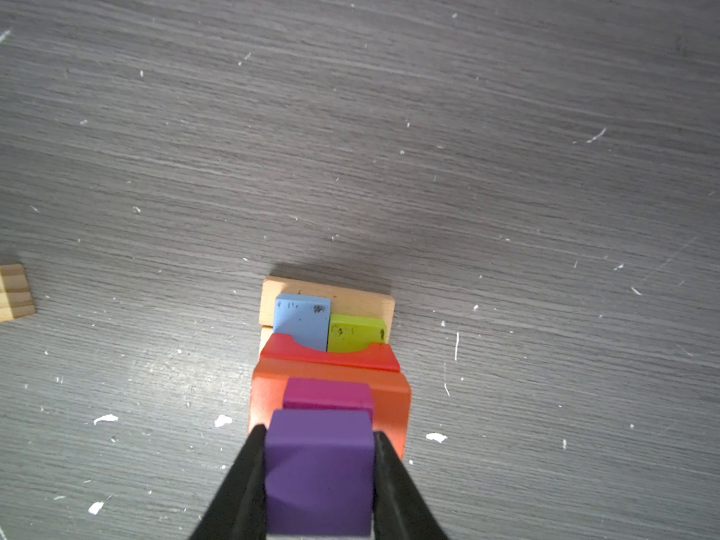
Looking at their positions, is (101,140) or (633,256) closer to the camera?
(101,140)

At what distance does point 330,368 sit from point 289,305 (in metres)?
0.044

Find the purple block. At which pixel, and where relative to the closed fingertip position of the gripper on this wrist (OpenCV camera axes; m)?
(319,467), offset (0.000, -0.002, -0.014)

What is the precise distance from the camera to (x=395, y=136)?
0.175 metres

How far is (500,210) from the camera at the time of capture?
7.31 inches

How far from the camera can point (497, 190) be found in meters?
0.184

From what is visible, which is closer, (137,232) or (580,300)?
(137,232)

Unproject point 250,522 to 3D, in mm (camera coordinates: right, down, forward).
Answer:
(-26, 57, 70)

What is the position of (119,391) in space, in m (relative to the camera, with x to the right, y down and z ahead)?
(-0.152, 0.072, 0.176)

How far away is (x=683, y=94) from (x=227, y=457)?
0.334 metres

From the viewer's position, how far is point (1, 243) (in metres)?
0.160

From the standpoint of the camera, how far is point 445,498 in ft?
0.667

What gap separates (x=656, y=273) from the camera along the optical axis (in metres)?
0.199

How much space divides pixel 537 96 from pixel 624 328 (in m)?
0.139

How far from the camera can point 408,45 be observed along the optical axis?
0.560 ft

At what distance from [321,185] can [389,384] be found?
11.0 cm

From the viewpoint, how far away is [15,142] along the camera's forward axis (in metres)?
0.155
